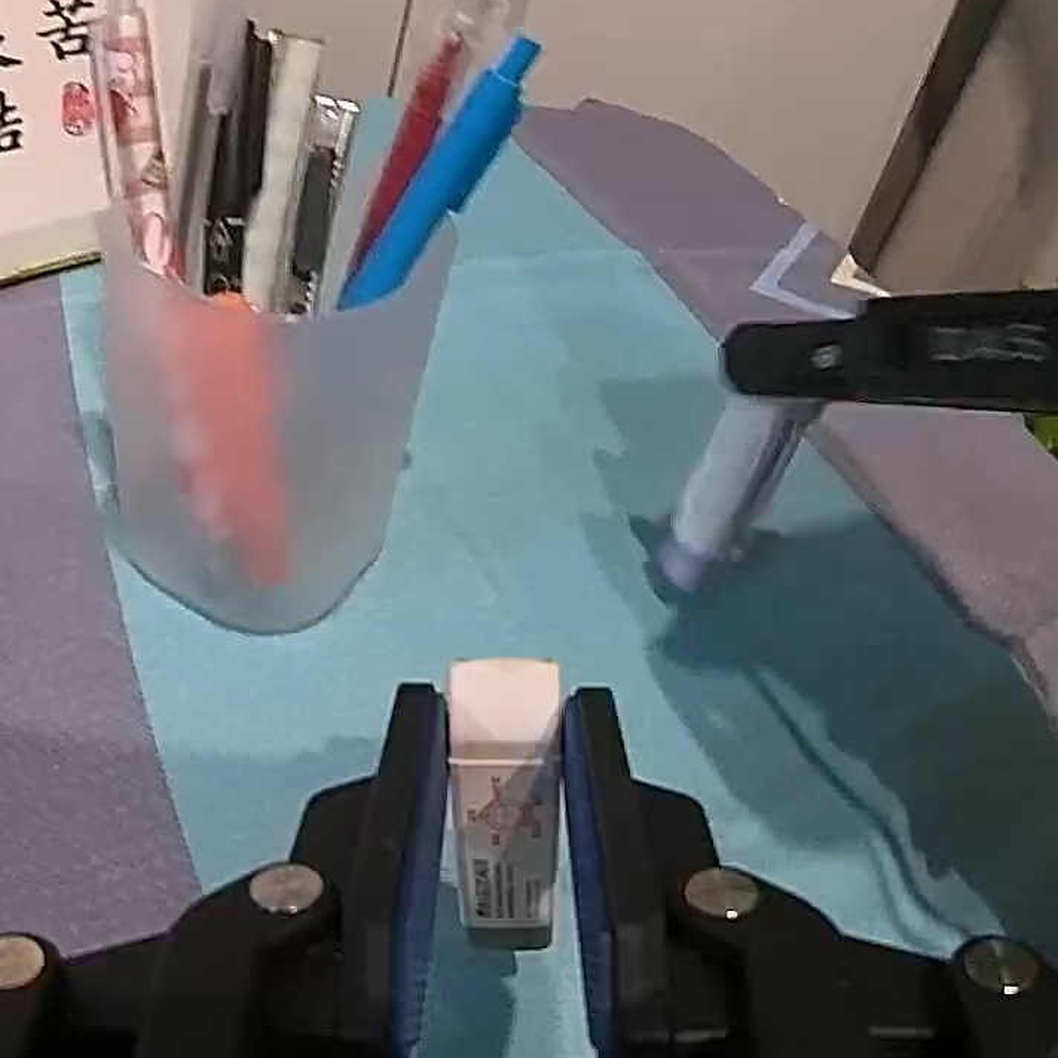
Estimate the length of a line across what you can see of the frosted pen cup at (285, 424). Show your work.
Physical span: about 6.9 cm
Opposite edges: (107, 416), (409, 430)
Span in pixels = sqrt((409 - 107)^2 + (430 - 416)^2) = 302 px
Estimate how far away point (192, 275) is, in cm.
19.6
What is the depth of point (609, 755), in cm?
10.4
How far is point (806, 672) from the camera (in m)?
0.252
